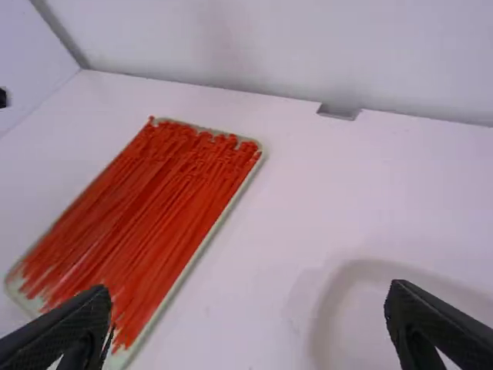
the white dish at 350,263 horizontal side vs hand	Right
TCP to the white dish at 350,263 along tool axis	200 millimeters
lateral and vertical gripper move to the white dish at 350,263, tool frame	Right 114 millimeters; down 152 millimeters
